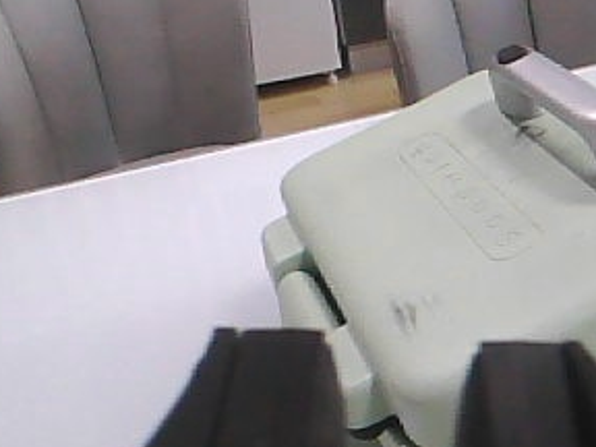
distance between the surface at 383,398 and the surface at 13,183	1345 mm.
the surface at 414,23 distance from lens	1347 mm.
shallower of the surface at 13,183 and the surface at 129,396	The surface at 129,396.
